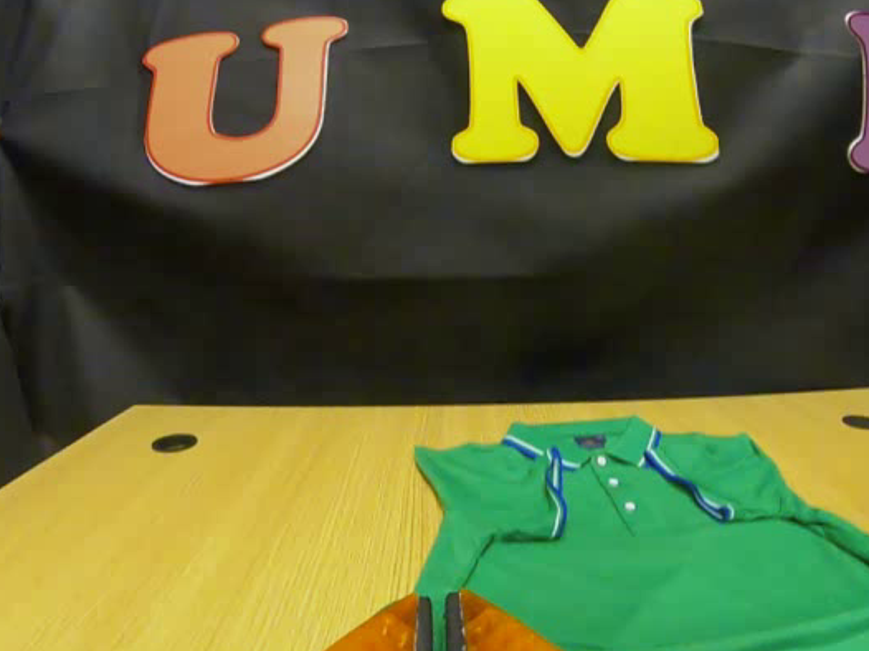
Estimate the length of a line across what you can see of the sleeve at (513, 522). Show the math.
Real size ≈ 8.4 cm
Opposite edges: (441, 522), (555, 522)
Size in pixels = 555 − 441 = 114 px
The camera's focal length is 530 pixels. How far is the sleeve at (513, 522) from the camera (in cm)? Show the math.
Depth = focal length × real size ÷ size in pixels = 530 × 8.4 ÷ 114 = 39.1 cm
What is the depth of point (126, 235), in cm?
66.2
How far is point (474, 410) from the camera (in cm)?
64.5
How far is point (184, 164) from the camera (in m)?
0.63
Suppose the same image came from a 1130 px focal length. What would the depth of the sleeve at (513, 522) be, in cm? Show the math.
Depth = focal length × real size ÷ size in pixels = 1130 × 8.4 ÷ 114 = 83.3 cm
